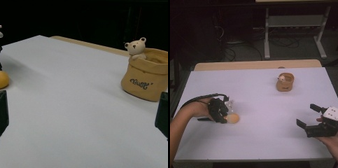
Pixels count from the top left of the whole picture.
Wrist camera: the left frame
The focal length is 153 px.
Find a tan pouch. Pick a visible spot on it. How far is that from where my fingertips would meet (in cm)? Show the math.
Where the fingertips would meet: at (78, 92), depth ≈ 11.2 cm
Tan pouch: at (150, 74), depth ≈ 25.3 cm
Ahead = object depth - fingertip depth = 25.3 - 11.2 = 14.1 cm
Right of the fingertips ≈ 13.1 cm
Down from the fingertips ≈ -2.2 cm
Total distance = sqrt(ahead^2 + right^2 + down^2) = sqrt(14.1^2 + 13.1^2 + (-2.2)^2) = 19.4 cm
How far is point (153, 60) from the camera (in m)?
0.295
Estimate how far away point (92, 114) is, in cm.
25.7
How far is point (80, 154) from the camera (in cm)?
19.7
